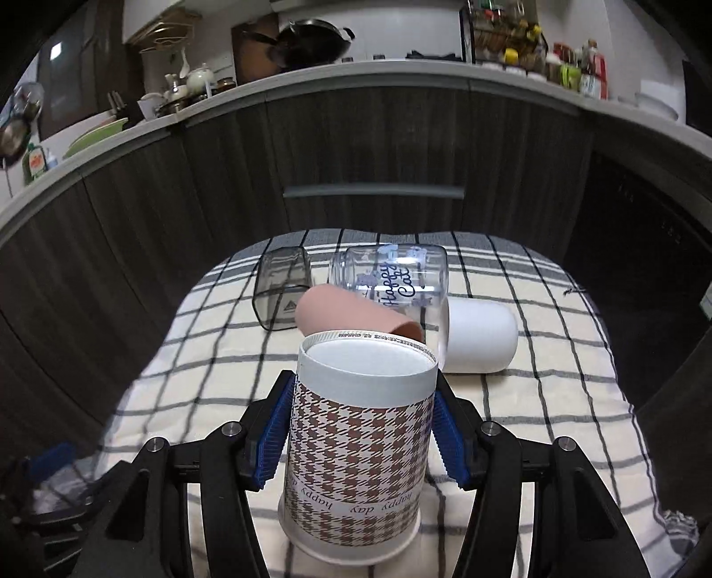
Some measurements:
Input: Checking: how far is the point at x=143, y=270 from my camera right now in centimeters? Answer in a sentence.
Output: That's 68.2cm.
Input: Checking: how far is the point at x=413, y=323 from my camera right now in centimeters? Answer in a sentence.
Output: I'd say 20.8cm.
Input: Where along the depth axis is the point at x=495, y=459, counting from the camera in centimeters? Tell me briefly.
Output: 6.0cm, roughly.
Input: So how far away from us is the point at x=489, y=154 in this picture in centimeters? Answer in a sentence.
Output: It's about 65.0cm away.
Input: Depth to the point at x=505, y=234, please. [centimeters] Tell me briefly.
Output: 81.0cm.
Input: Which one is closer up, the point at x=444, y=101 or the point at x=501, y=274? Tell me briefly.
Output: The point at x=501, y=274.
